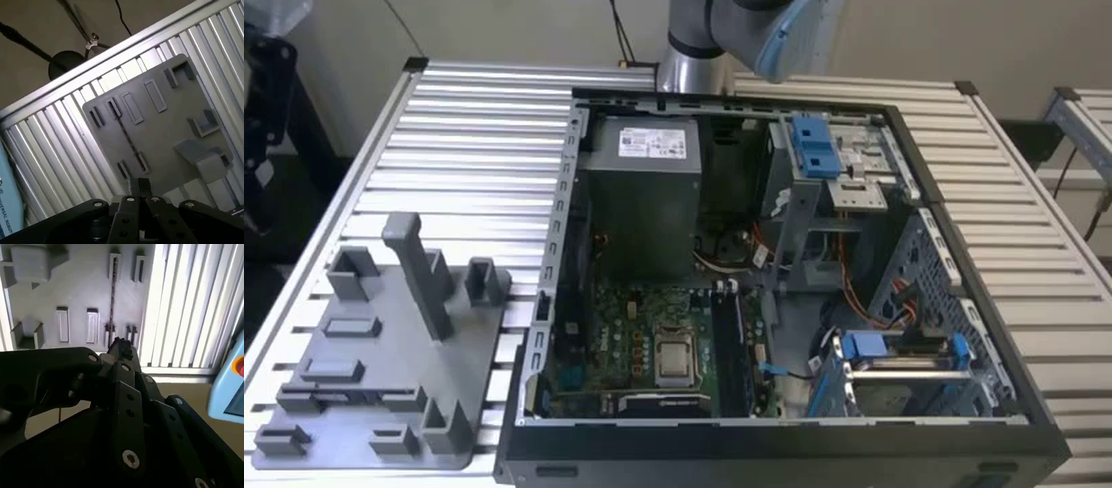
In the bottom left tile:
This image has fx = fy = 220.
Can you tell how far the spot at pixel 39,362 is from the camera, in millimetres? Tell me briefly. The depth of the spot at pixel 39,362 is 87 millimetres.
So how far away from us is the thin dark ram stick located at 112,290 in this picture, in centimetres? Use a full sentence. From where the picture was taken, the thin dark ram stick located at 112,290 is about 33.1 centimetres away.
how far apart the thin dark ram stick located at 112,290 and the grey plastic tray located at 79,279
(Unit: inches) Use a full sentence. The segment joining the thin dark ram stick located at 112,290 and the grey plastic tray located at 79,279 has a length of 2.0 inches.
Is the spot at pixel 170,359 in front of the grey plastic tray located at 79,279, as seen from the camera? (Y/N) N
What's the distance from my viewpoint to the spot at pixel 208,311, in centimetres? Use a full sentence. The range from the camera to the spot at pixel 208,311 is 36.8 centimetres.
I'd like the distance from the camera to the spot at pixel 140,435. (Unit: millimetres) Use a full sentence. The distance between the lens and the spot at pixel 140,435 is 75 millimetres.
